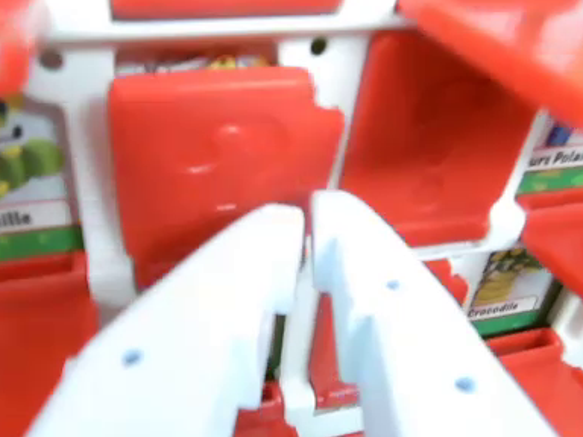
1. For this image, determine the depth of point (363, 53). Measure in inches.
2.6 inches.
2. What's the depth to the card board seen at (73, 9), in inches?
1.9 inches.
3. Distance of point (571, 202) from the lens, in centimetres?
10.0 centimetres.
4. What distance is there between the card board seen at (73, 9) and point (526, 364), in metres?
0.115 metres.
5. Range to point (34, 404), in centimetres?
6.2 centimetres.
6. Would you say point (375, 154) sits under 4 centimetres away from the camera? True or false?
False.
